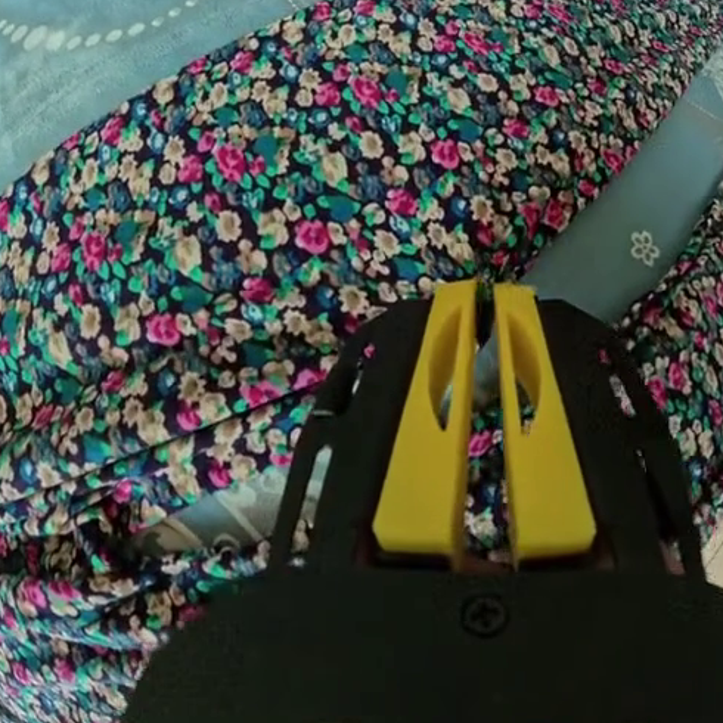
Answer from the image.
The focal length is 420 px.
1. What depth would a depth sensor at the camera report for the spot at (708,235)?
Approx. 214 mm
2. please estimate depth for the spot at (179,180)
Approx. 206 mm
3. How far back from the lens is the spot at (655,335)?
Approx. 203 mm
